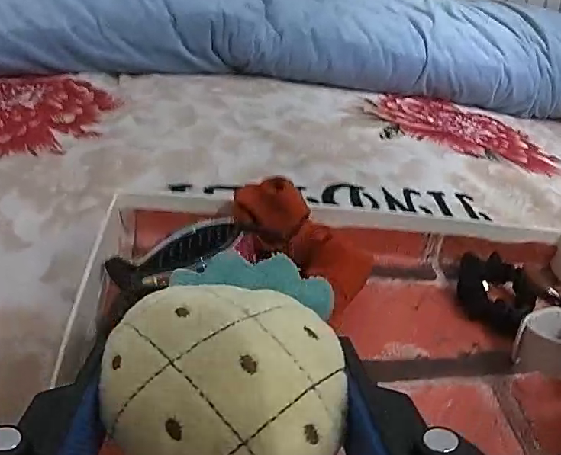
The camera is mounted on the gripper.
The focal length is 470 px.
Q1. Which of the spot at pixel <116, 45> and the spot at pixel <398, 309> is at the greater distance from the camera?
A1. the spot at pixel <116, 45>

Q2. is the spot at pixel <525, 426> closer than 40 centimeters to the camera
Reply YES or NO.
A2. YES

Q3. Tell me the distance from the viewpoint to the spot at pixel <204, 2>. Answer in centimeters.
A3. ~60.6 centimeters

Q4. Depth ordering question: the spot at pixel <499, 99> in front of the spot at pixel <362, 385> relative to the camera? Reply YES or NO.
A4. NO

Q5. Does the spot at pixel <503, 197> fall at a range of less than 17 centimeters from the camera? Reply YES or NO.
A5. NO

Q6. Length of the straight line joining the spot at pixel <525, 426> and the spot at pixel <362, 385>, in centimeters?
A6. ~15.9 centimeters

